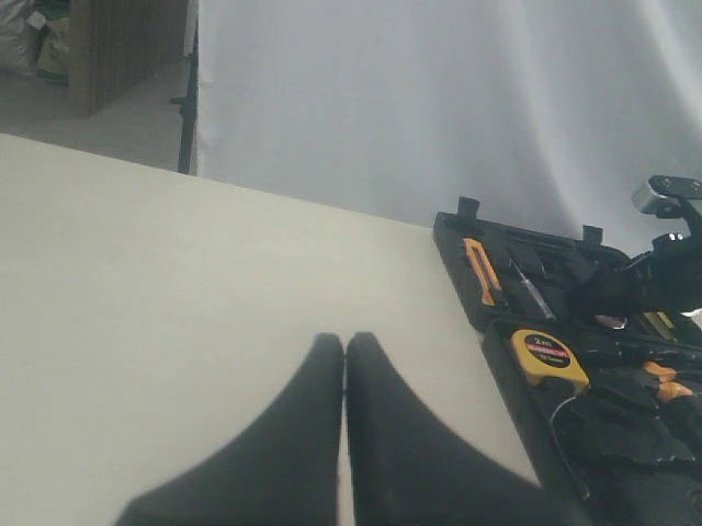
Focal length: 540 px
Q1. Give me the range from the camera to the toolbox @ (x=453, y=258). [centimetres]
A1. 55.3 centimetres, roughly.

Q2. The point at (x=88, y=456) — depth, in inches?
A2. 11.3 inches or so.

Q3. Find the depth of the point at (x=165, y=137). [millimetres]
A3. It's about 2057 millimetres away.

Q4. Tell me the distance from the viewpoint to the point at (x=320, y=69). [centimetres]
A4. Approximately 64.9 centimetres.

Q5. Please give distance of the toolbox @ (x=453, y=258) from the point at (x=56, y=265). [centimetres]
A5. 35.7 centimetres

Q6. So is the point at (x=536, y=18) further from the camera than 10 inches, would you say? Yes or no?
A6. Yes.

